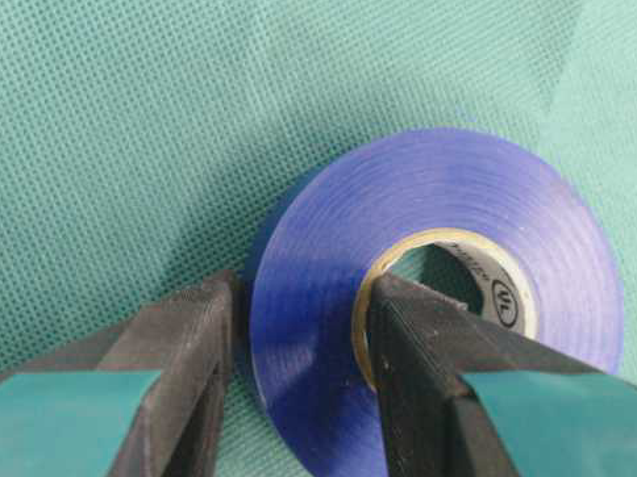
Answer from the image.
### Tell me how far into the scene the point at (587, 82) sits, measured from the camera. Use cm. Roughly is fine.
18

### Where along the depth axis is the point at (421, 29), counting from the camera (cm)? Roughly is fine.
17

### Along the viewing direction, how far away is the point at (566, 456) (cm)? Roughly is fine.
8

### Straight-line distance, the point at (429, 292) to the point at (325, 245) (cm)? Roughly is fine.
2

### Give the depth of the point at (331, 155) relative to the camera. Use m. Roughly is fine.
0.17

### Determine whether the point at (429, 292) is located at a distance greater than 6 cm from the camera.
Yes.

